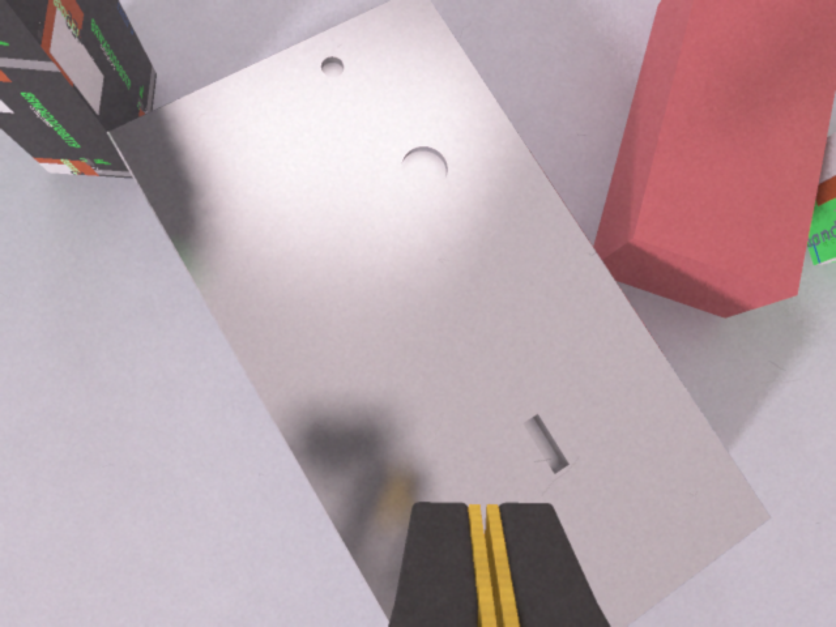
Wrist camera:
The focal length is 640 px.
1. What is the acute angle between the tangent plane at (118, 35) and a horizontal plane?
~90 deg
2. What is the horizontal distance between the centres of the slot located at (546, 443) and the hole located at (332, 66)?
~0.13 metres
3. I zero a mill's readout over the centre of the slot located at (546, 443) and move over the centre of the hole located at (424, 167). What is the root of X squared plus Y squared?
~0.09 metres
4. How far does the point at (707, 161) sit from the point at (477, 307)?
~0.09 metres
